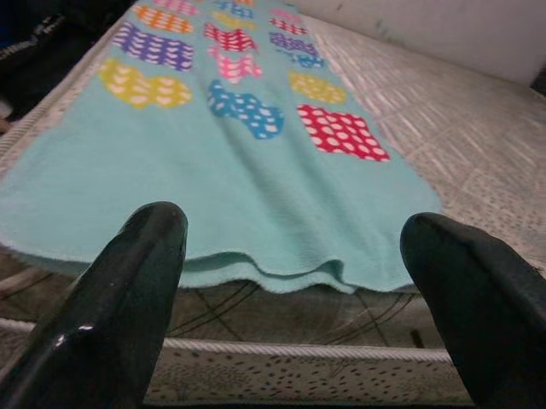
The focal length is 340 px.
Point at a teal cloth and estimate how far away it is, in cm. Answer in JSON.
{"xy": [288, 216], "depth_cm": 33.4}
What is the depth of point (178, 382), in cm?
32.2
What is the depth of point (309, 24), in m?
1.239
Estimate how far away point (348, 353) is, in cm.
32.1
